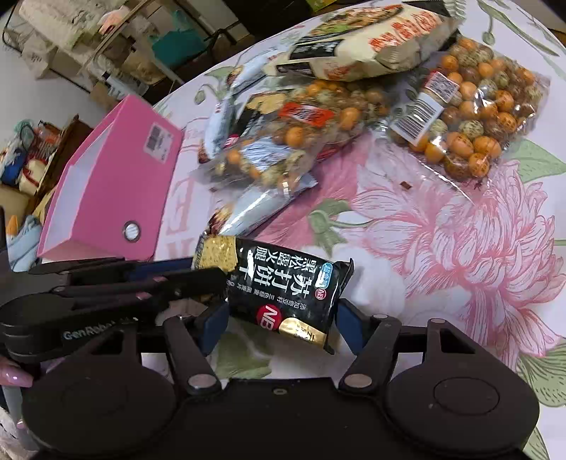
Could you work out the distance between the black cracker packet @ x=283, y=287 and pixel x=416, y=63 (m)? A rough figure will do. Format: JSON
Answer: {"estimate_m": 0.19}
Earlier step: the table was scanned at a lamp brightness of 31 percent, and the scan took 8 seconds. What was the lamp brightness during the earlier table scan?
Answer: 31 percent
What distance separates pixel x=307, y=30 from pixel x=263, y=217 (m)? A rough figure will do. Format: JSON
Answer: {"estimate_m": 0.32}
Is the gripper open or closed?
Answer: Partly open, around a packet
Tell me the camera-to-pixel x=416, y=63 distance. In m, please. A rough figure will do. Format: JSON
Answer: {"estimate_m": 0.14}
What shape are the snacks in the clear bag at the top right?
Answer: Small and round
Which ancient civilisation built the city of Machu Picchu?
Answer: The Inca
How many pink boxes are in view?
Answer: There is one pink box.
